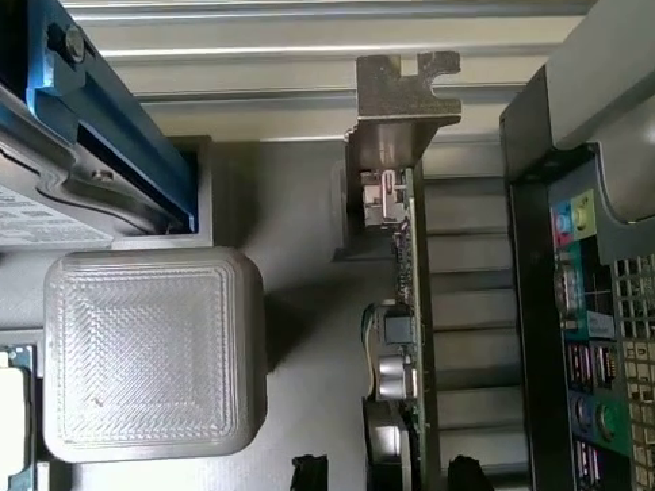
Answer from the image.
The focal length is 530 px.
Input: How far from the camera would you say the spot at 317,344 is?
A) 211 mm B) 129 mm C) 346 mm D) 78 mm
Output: A) 211 mm
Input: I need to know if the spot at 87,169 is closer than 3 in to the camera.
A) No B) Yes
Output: A) No
